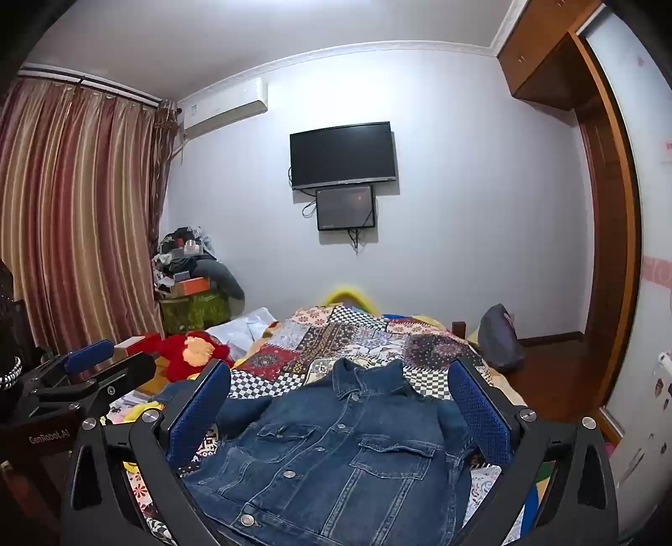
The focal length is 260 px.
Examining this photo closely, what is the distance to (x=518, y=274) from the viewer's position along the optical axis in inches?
63.00

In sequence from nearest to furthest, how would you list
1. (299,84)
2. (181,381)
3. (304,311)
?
1. (181,381)
2. (304,311)
3. (299,84)

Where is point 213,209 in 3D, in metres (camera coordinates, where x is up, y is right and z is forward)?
(0.632, -1.076, 1.970)

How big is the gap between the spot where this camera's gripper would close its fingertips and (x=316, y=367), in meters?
0.64

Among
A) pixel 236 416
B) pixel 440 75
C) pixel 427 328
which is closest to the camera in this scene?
pixel 236 416

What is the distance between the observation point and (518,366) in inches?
55.06

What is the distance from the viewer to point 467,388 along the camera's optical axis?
0.09 m

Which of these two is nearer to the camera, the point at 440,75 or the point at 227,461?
the point at 227,461

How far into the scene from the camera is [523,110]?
4.300 feet

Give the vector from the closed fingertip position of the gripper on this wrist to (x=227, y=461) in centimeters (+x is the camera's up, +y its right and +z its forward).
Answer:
(-26.3, -18.8, 19.8)

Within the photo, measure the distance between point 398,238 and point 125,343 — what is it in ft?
6.01

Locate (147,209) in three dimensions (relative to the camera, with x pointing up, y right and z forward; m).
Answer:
(0.644, -1.671, 1.721)

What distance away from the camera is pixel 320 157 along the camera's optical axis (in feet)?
5.45

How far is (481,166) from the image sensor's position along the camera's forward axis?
1508 millimetres

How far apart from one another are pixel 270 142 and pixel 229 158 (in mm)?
402

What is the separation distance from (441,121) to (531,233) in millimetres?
1061

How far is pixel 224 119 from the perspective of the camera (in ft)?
5.72

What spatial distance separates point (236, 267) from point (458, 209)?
1.78 m

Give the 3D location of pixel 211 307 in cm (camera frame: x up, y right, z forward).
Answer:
(-18.7, -98.5, 181.4)

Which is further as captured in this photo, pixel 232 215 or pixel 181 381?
pixel 232 215

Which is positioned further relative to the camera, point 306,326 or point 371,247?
point 371,247

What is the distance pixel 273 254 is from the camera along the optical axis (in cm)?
194.1

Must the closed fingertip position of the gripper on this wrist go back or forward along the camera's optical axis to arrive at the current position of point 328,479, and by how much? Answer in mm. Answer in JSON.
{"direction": "forward", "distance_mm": 141}

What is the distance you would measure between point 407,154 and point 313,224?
849 mm

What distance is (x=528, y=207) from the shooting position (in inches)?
58.40

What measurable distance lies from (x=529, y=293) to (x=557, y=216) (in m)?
0.67

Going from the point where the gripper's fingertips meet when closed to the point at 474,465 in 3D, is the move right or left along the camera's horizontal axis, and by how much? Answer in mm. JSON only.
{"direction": "right", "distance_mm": 221}
